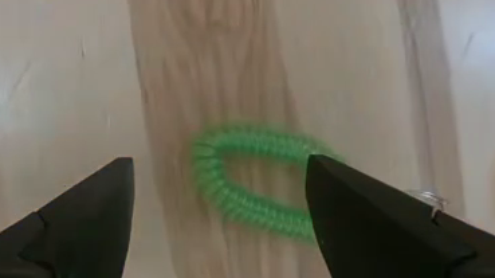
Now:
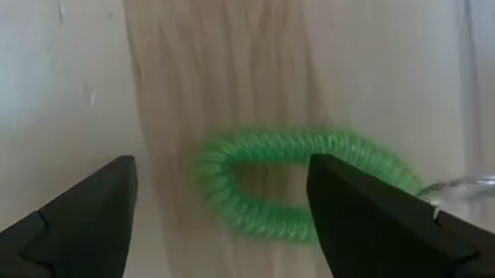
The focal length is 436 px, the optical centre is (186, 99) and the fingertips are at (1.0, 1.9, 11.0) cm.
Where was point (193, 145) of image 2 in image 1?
[190, 151]
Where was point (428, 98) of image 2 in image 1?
[384, 117]
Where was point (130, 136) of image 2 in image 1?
[139, 147]
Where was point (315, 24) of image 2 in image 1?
[290, 58]
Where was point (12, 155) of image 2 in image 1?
[40, 166]
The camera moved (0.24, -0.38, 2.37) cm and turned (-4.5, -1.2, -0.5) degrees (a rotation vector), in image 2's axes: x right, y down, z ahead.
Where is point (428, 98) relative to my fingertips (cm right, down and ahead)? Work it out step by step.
In image 1: (384, 117)
Lens distortion: small
Without the rotation = (384, 117) rotated by (4.5, 1.2, 0.5) degrees = (395, 85)
Disparity in x = 395 - 428 = -33 px
Pixels from centre = 395 - 186 = 209 px
Depth = (focal length * move right - pixels from centre * move ahead) / disparity = (436 * 0.24 - 209 * 2.37) / (-33) = (104.64 - 495.33) / (-33) = -390.69 / (-33) = 11.8 cm
Right of the camera = (x - centre x) * depth / focal length = (428 - 186) * 11.8 / 436 = 6.5 cm
Down from the camera = (y - centre y) * depth / focal length = (98 - 99) * 11.8 / 436 = 0.0 cm
Offset = (right, down, depth) - fingertips = (6.5, 0.0, 11.8) - (1.0, 1.9, 11.0) = (5.5, -1.9, 0.8) cm
Is that point where the fingertips would close? no
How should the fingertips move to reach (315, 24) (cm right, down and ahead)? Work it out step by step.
In image 1: (290, 58)
Lens distortion: small
Without the rotation = (290, 58) rotated by (4.5, 1.2, 0.5) degrees = (301, 24)
Disparity in x = 301 - 315 = -14 px
Pixels from centre = 301 - 186 = 115 px
Depth = (focal length * move right - pixels from centre * move ahead) / disparity = (436 * 0.24 - 115 * 2.37) / (-14) = (104.64 - 272.55) / (-14) = -167.91 / (-14) = 12.0 cm
Right of the camera = (x - centre x) * depth / focal length = (315 - 186) * 12.0 / 436 = 3.6 cm
Down from the camera = (y - centre y) * depth / focal length = (24 - 99) * 12.0 / 436 = -2.1 cm
Offset = (right, down, depth) - fingertips = (3.6, -2.1, 12.0) - (1.0, 1.9, 11.0) = (2.6, -4.0, 1.0) cm
Is that point where the fingertips would close? no
